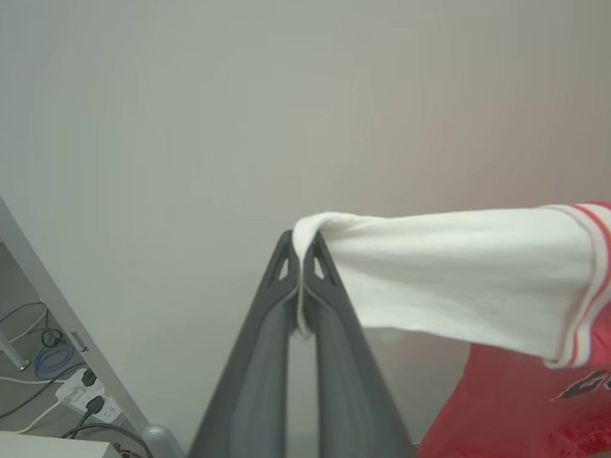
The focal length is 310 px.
Say whether the point at (437, 293) sits closer to the lens than the point at (312, 104) does. True or false?
true
Determine whether the point at (347, 257) is located at a distance greater than 0.073 m from the camera. True or false?
true
What's the distance from my viewpoint to the point at (226, 245), in m?
0.368 m
Need to know if the point at (461, 235) is further from the camera than the point at (30, 406). True or false?
false
How far is the point at (421, 251) from where the picture was taken, in m?
0.123 m
Give me the direct distance from the point at (226, 245) to the point at (421, 251). (Unit: m)
0.283 m
